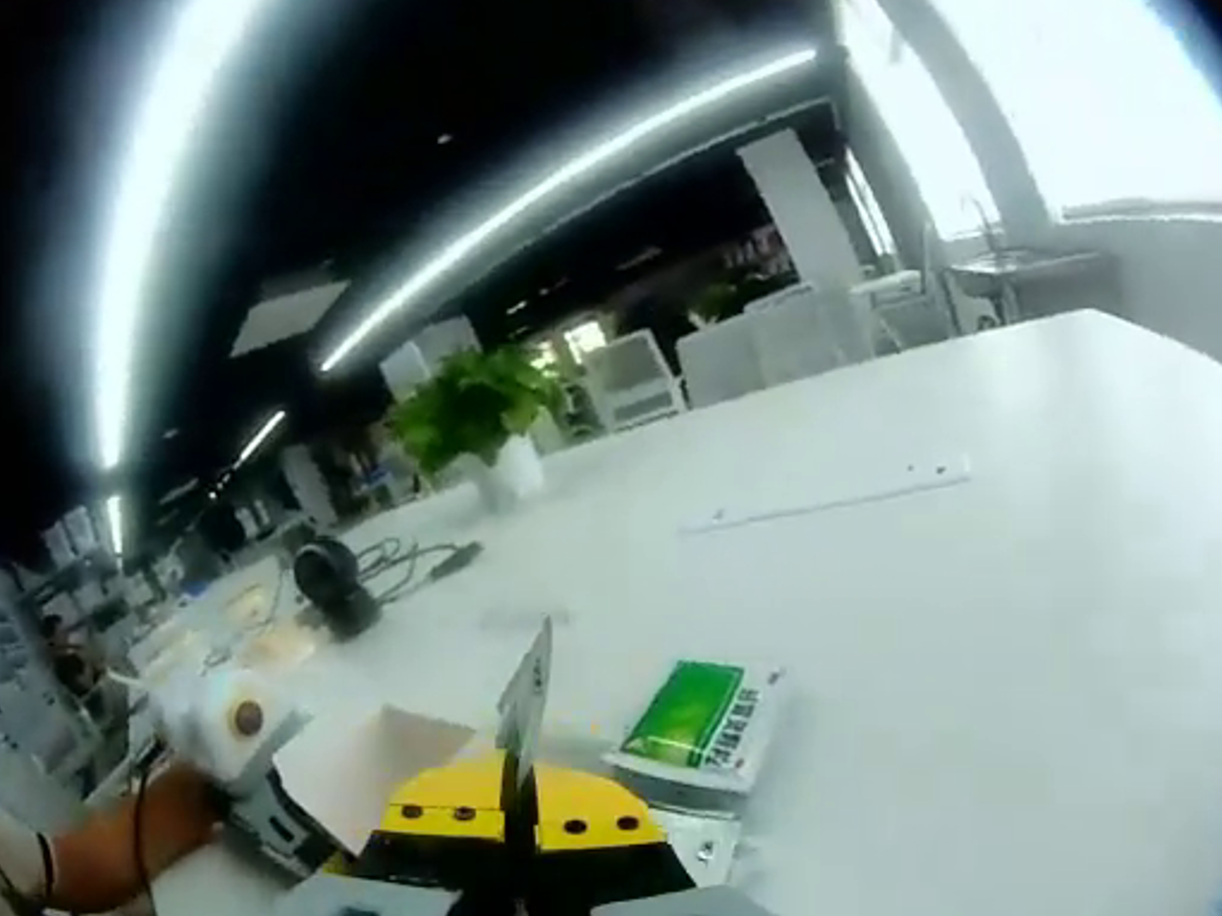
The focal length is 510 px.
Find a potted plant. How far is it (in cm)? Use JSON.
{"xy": [474, 410], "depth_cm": 88.7}
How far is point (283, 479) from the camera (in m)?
4.889
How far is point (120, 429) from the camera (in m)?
3.306
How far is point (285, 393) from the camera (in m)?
4.831
